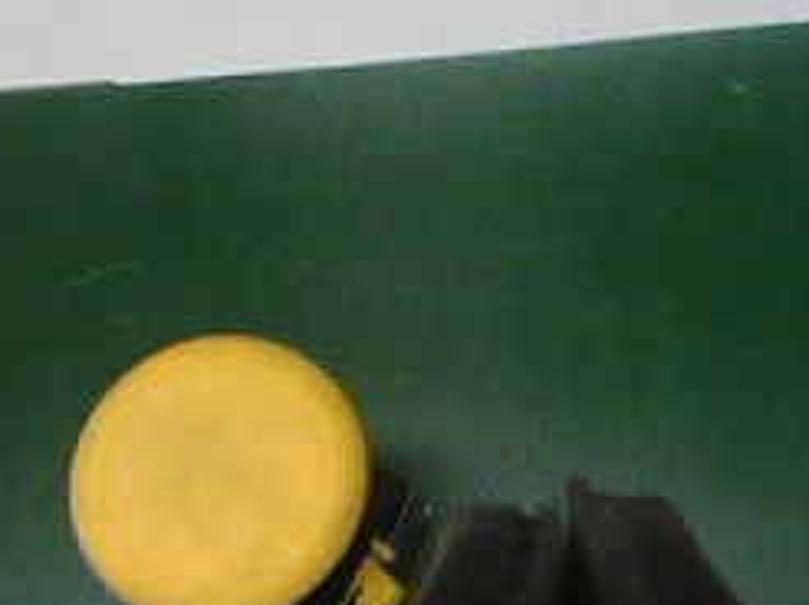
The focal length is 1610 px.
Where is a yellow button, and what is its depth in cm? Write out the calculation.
Position in the image: (218, 475)
Edges: (73, 480), (369, 480)
Size in the image = 369 - 73 = 296 px
Actual size: about 4.2 cm
Distance = focal length * actual size / size in the image = 1610 * 4.2 / 296 = 22.8 cm
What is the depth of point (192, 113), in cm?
30.3
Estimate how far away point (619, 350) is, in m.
0.29
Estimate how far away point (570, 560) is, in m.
0.11
